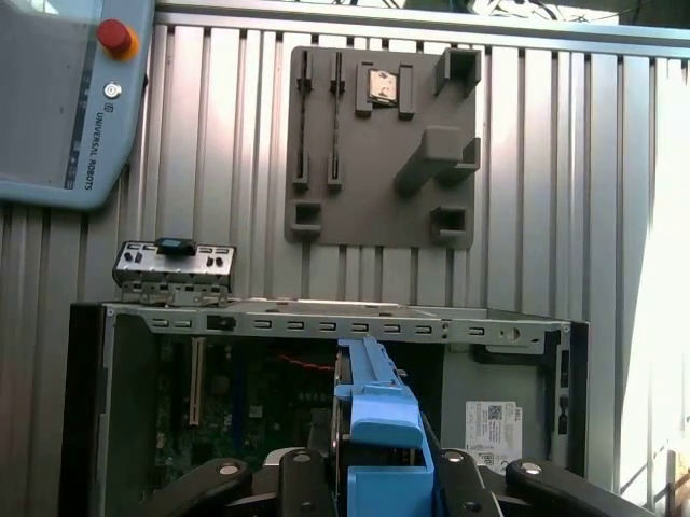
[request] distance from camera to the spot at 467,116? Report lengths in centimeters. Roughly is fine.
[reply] 48 cm
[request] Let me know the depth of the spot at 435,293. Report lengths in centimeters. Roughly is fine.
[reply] 47 cm
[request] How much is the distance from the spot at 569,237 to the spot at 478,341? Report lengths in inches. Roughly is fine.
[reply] 10 in
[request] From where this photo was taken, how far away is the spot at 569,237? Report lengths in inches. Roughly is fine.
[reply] 19 in
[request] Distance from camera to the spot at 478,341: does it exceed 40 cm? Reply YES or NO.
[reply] NO
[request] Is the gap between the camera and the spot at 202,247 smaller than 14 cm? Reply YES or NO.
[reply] NO
